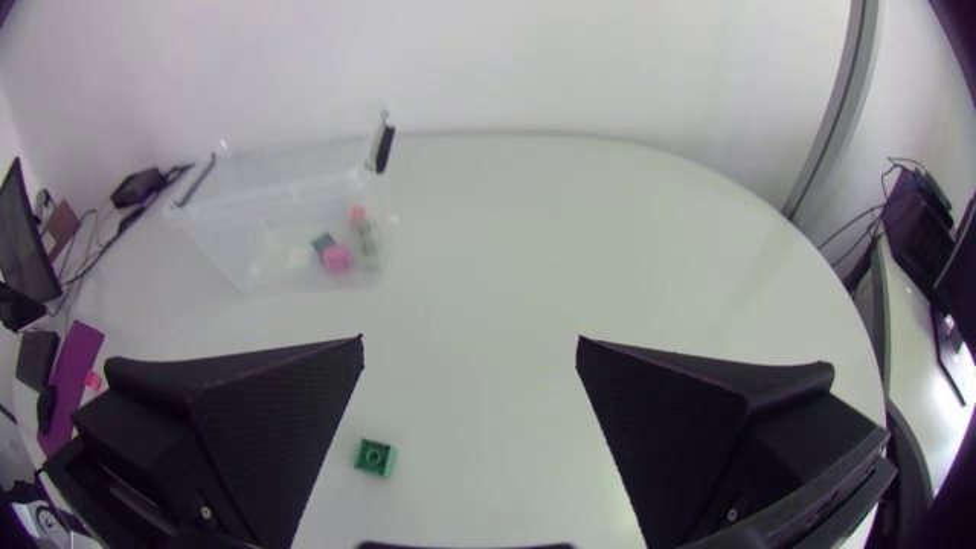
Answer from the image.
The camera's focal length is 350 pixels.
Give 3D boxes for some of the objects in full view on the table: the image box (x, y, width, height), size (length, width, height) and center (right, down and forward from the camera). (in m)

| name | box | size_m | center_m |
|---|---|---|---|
| green toy brick | [354, 439, 42, 38] | [0.036, 0.031, 0.021] | [-0.101, 0.174, 0.279] |

